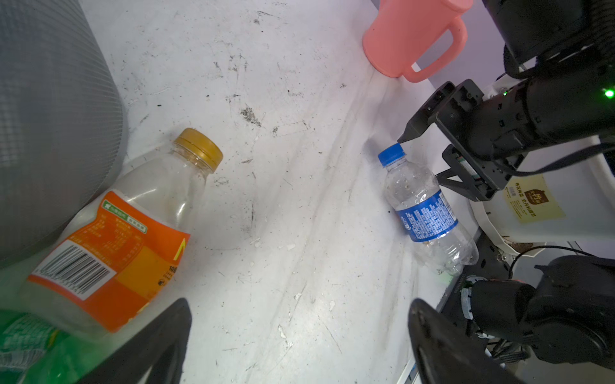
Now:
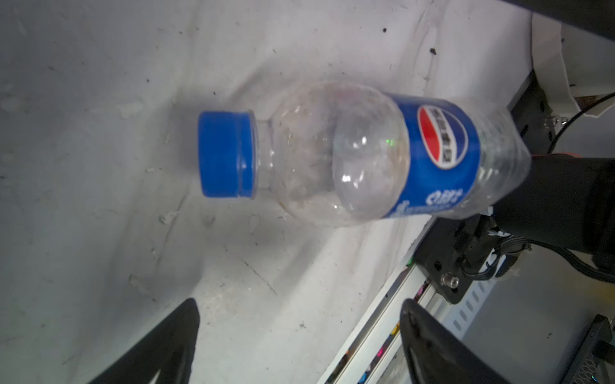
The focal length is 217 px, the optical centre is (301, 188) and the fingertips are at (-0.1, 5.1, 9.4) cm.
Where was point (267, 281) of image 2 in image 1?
[337, 343]
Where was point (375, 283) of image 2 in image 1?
[400, 361]
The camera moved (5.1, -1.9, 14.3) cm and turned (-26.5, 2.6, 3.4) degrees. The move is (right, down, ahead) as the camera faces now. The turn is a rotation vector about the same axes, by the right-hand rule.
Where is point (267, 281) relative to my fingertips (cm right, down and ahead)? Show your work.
Match in image 1: (337, 343)
Lens distortion: small, but non-square pixels can throw off triangulation
Estimated depth ≈ 12.7 cm
Right of the camera ≈ -2.0 cm
Down from the camera ≈ 5.1 cm
Offset = (right, down, depth) - fingertips = (-2.0, 5.1, 12.7) - (-0.1, 5.1, 9.4) = (-1.9, 0.0, 3.3) cm
Would closing now pinch that exact spot? no
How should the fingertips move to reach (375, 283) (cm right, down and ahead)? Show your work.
Match in image 1: (400, 361)
Lens distortion: small, but non-square pixels can throw off triangulation
Estimated depth ≈ 16.1 cm
Right of the camera ≈ 5.5 cm
Down from the camera ≈ 6.6 cm
Offset = (right, down, depth) - fingertips = (5.5, 6.6, 16.1) - (-0.1, 5.1, 9.4) = (5.6, 1.5, 6.7) cm
Would closing now pinch that exact spot? no
